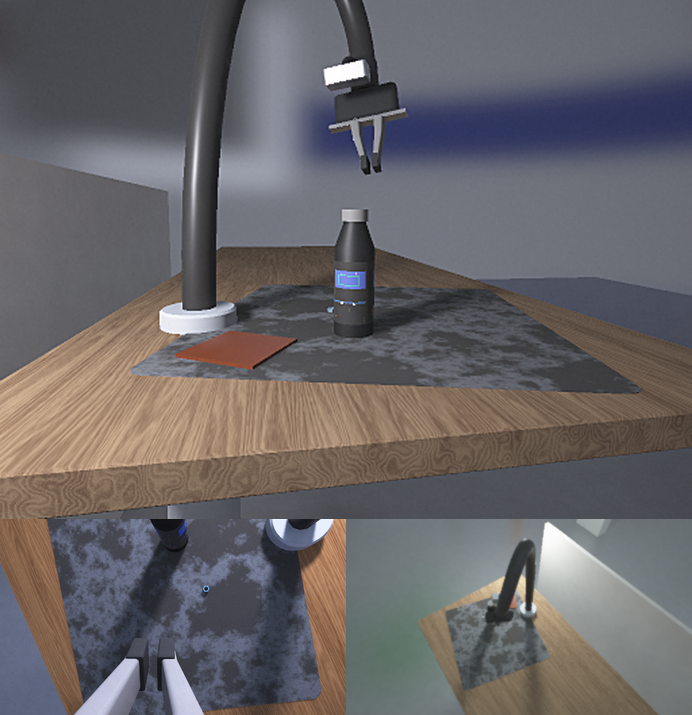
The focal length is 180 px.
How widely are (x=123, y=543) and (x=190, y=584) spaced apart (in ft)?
0.474

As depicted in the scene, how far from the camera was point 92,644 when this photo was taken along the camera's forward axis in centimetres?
34.2

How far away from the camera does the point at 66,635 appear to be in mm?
351

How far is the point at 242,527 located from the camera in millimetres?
294

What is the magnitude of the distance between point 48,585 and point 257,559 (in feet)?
1.286

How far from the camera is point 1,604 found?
120.2 centimetres

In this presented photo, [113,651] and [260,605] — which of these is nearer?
[260,605]

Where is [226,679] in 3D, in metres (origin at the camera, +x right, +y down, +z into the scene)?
(0.093, 0.110, 0.309)

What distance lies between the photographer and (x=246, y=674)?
303 mm

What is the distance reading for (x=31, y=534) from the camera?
352 millimetres

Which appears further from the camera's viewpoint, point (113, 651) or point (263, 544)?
point (113, 651)

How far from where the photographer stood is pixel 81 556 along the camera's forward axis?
13.30 inches

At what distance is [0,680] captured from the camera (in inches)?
48.38

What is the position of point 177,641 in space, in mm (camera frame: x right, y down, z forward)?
(8, 44, 318)

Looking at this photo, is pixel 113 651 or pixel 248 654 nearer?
pixel 248 654

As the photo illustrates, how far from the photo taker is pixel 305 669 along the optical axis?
0.289 meters

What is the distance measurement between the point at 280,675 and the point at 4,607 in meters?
1.602

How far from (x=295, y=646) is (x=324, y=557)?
14.8 centimetres

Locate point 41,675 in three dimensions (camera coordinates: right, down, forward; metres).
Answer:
(-0.869, 0.389, 1.181)

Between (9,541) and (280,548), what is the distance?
51.0cm

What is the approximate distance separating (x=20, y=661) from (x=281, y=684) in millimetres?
1519
